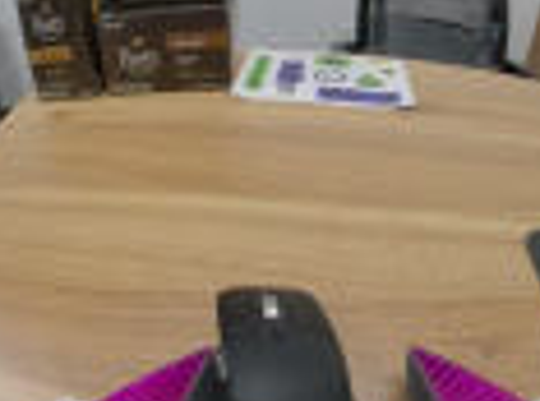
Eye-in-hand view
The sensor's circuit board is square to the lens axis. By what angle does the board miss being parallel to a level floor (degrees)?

47 degrees

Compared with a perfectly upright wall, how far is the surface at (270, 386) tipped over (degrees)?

68 degrees

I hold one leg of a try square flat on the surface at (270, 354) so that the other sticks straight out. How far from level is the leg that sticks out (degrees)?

88 degrees

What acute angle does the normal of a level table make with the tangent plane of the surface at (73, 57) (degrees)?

1 degree

